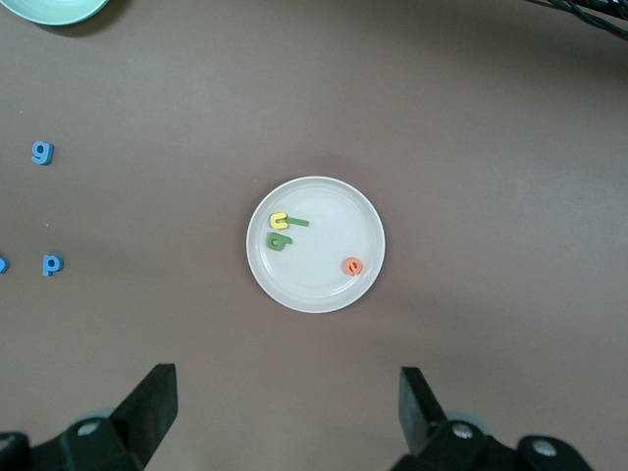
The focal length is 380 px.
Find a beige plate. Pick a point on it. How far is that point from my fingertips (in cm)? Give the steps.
Where the fingertips would meet: pixel (291, 375), depth ≈ 16.4 cm
Beige plate: pixel (324, 285), depth ≈ 56.9 cm
Forward = object depth - fingertip depth = 56.9 - 16.4 = 40.5 cm
Right of the fingertips ≈ 2.2 cm
Down from the fingertips ≈ 1.2 cm
Total distance = √(forward² + right² + down²) = √(40.5² + 2.2² + 1.2²) = 40.6 cm
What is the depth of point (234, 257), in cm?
57.4
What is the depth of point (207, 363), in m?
0.598
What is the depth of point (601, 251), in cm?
55.9
